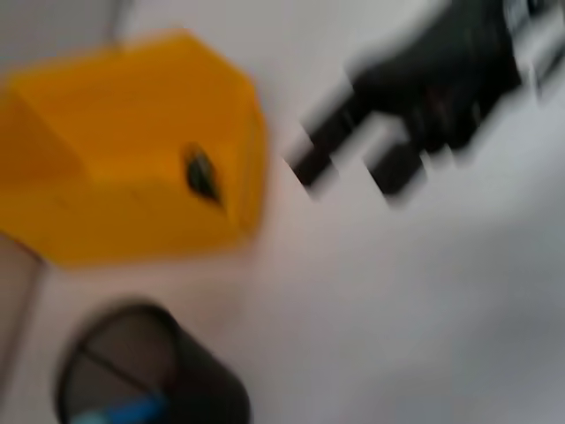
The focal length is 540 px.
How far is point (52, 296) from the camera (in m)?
0.507
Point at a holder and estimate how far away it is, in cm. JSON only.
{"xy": [151, 372], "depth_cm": 37.1}
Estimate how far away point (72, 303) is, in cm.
49.3
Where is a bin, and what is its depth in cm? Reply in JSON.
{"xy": [116, 185], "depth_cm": 36.2}
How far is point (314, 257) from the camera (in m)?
0.426
